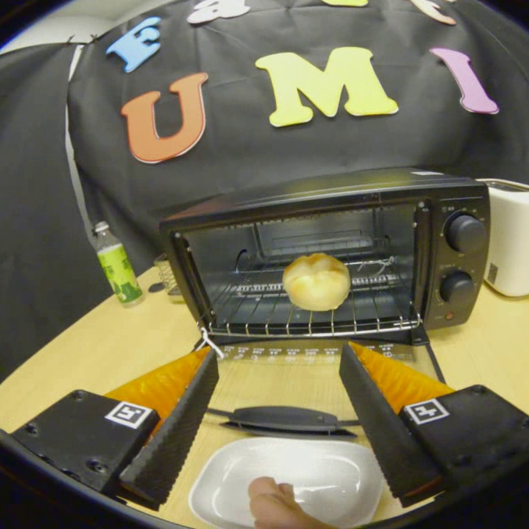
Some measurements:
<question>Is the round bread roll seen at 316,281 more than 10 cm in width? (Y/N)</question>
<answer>N</answer>
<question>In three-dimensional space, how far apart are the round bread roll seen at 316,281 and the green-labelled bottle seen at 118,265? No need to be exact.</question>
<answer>41 cm</answer>
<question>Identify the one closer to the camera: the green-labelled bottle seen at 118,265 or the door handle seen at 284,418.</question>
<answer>the door handle</answer>
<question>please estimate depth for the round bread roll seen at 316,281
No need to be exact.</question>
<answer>22 cm</answer>
